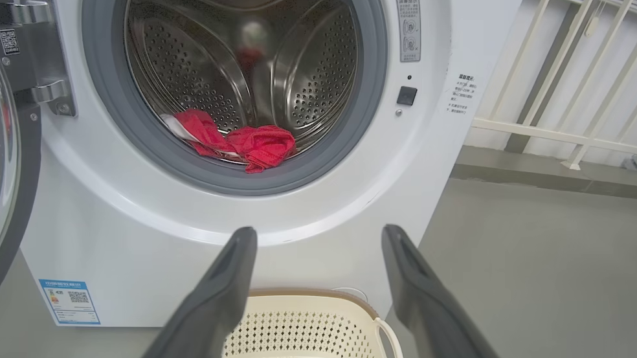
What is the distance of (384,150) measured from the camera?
1.424 ft

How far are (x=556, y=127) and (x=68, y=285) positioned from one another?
1.819 m

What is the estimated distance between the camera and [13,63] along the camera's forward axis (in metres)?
0.271

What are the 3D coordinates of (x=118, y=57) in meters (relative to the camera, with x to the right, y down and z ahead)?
(-0.222, -0.135, 0.345)

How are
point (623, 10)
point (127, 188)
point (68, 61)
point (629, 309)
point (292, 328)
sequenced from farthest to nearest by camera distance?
point (623, 10) → point (629, 309) → point (292, 328) → point (127, 188) → point (68, 61)

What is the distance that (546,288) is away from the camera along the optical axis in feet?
2.658

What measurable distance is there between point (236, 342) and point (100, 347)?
228 mm

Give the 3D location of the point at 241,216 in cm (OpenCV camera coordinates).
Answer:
(-11.3, 5.6, 45.9)

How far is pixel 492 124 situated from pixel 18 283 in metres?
1.605

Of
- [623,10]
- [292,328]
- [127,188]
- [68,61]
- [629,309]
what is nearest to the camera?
[68,61]

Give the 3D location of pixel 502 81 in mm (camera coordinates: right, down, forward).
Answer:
(770, -407, 1321)

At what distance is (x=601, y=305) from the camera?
0.786 m

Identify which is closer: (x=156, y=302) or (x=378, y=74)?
(x=378, y=74)

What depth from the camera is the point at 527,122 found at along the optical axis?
141.0 centimetres

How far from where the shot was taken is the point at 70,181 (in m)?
0.376

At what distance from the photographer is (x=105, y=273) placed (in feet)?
1.500

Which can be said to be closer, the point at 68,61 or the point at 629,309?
the point at 68,61

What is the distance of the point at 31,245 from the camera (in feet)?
1.364

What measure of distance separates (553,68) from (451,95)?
1.277 metres

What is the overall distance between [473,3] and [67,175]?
507mm

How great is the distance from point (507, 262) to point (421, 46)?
75.8cm

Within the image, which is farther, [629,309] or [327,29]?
[629,309]

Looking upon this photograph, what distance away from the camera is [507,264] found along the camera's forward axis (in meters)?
0.868
